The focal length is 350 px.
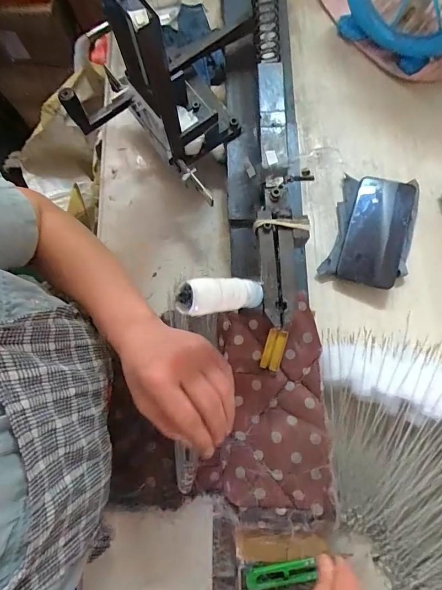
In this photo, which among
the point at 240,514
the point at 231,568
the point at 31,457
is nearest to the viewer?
the point at 31,457

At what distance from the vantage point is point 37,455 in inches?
9.93

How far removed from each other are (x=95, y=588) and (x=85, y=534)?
0.19 meters

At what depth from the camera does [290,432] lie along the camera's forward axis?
1.329ft

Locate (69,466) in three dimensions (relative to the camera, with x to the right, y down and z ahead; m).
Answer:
(-0.121, 0.137, 0.282)

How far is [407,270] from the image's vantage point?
50.6cm

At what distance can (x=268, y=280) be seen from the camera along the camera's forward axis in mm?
336

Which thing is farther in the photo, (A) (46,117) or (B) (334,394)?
(A) (46,117)

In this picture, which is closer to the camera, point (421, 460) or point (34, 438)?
point (34, 438)

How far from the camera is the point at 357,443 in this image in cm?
43.9

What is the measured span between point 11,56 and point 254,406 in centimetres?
131.2

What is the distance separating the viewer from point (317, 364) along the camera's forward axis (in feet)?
1.39

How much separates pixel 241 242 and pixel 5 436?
340mm

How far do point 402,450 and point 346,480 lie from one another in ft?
0.26

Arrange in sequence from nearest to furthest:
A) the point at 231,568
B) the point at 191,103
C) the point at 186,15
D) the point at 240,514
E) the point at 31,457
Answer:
the point at 31,457 < the point at 240,514 < the point at 231,568 < the point at 191,103 < the point at 186,15

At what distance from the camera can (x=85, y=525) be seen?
11.56 inches

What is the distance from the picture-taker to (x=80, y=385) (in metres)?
0.31

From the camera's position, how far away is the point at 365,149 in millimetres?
544

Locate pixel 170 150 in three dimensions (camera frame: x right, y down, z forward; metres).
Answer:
(-0.063, -0.180, 0.443)

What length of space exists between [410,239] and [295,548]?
421mm

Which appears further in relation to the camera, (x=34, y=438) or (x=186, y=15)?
(x=186, y=15)

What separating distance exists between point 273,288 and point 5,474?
0.25m

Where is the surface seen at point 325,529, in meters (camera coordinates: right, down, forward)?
(0.115, 0.258, 0.389)
